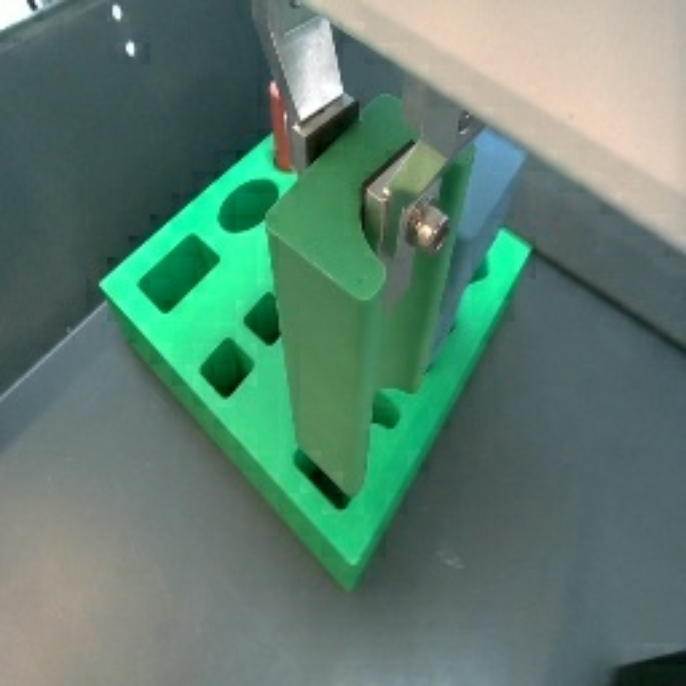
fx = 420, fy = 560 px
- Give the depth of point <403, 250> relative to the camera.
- The distance between the lens and point <403, 250> is 0.122 m.
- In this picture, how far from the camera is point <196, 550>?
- Seen from the camera, point <196, 550> lies at a depth of 0.264 m.
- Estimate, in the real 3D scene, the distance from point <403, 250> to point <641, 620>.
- The 3D distance between point <403, 250> and point <641, 620> comes to 0.260 m.
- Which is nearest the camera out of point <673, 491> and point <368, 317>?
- Between point <673, 491> and point <368, 317>, the one closer to the camera is point <368, 317>.
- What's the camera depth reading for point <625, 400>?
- Seen from the camera, point <625, 400> lies at a depth of 0.324 m.
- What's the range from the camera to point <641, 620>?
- From the viewpoint of this photo, point <641, 620> is 0.254 m away.
